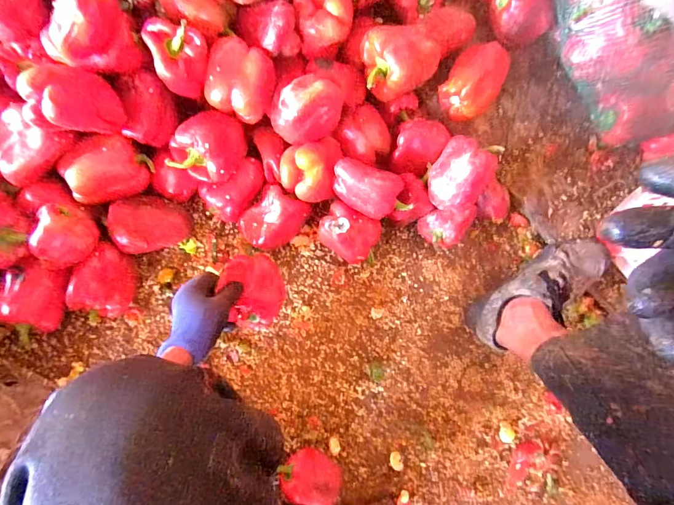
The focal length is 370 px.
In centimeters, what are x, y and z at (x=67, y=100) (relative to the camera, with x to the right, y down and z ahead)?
(-33.7, -19.1, 46.8)

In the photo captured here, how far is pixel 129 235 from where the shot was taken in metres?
0.586

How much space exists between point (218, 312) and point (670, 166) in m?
0.486

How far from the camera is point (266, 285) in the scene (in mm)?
603

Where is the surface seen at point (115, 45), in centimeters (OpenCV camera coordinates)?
(-30.6, -28.7, 51.6)

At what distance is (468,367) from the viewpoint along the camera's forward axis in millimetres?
683

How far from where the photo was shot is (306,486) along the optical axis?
0.594m

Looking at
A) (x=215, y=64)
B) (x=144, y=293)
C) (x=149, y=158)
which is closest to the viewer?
(x=215, y=64)

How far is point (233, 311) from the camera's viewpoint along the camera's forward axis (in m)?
0.577

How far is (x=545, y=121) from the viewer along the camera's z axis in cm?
70.6

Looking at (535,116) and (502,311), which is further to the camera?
(535,116)

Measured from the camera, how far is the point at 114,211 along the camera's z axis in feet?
1.860

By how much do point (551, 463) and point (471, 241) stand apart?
423 millimetres

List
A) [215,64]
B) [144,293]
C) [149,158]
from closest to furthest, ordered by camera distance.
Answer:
[215,64] → [149,158] → [144,293]

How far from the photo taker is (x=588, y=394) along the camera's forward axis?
1.316 feet

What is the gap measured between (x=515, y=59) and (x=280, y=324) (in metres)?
0.650

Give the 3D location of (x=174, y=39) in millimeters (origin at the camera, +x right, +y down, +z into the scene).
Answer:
(-217, -286, 501)

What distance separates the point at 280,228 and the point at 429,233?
258 millimetres

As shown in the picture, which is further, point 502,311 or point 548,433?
point 548,433

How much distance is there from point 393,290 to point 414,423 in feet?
0.775

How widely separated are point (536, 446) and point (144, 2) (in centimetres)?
95.6

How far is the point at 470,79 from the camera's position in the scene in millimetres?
610

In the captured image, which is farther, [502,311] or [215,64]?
[502,311]
